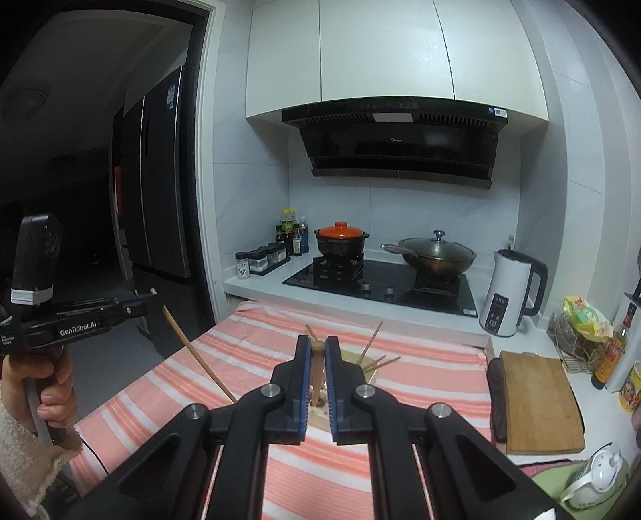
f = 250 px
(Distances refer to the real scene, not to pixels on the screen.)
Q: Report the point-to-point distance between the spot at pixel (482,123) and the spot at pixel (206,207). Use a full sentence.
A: The actual distance between the spot at pixel (482,123) and the spot at pixel (206,207) is close to 1.094 m.
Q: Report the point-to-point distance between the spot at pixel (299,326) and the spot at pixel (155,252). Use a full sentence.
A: The actual distance between the spot at pixel (299,326) and the spot at pixel (155,252) is close to 0.959 m.
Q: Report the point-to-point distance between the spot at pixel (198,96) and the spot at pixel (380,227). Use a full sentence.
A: The actual distance between the spot at pixel (198,96) and the spot at pixel (380,227) is close to 1.062 m.
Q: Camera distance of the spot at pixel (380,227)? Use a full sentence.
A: The spot at pixel (380,227) is at a depth of 1.234 m.
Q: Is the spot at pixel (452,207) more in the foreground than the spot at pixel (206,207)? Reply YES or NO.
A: NO.
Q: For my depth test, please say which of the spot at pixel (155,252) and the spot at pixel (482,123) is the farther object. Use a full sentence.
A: Of the spot at pixel (155,252) and the spot at pixel (482,123), the one with the larger depth is the spot at pixel (155,252).
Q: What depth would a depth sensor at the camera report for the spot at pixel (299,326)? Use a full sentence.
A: The depth of the spot at pixel (299,326) is 0.788 m.
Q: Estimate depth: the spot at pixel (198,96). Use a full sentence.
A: Relative to the camera, the spot at pixel (198,96) sits at a depth of 0.684 m.
